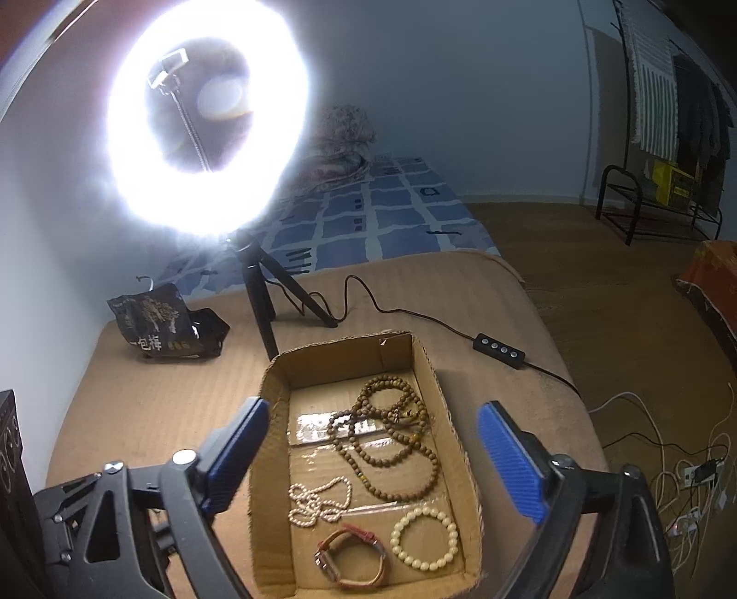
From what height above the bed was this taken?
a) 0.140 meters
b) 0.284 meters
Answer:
b) 0.284 meters
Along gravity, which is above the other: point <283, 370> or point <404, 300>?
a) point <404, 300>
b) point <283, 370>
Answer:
b) point <283, 370>
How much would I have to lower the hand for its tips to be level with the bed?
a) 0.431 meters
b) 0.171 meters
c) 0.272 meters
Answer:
b) 0.171 meters
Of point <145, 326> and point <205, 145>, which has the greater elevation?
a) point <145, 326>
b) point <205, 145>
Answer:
b) point <205, 145>
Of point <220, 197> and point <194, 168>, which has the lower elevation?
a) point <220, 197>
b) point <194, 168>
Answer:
a) point <220, 197>
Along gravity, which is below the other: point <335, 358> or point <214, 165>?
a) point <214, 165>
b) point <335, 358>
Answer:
b) point <335, 358>
